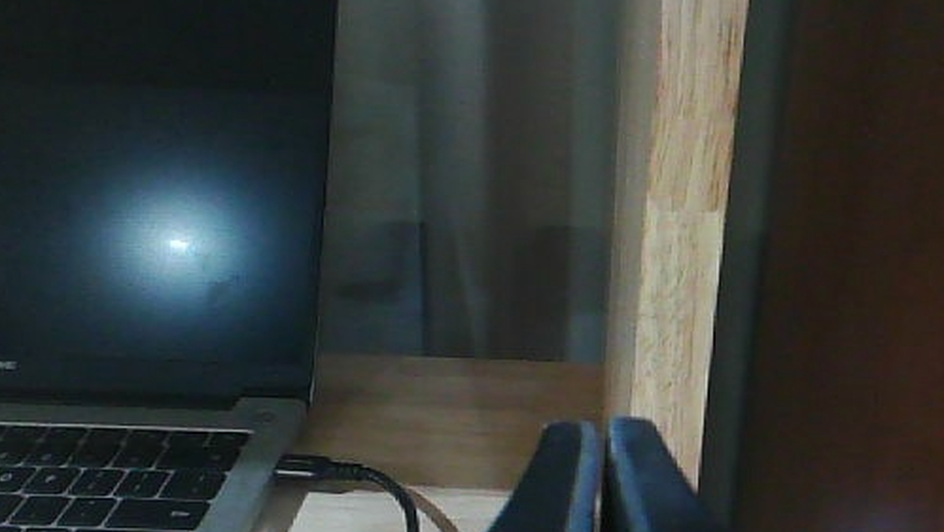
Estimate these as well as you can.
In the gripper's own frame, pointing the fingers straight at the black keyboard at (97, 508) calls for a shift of 20.3 cm left and 16.9 cm down.
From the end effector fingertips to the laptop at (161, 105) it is 43.8 cm.
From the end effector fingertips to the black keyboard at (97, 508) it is 35.0 cm.
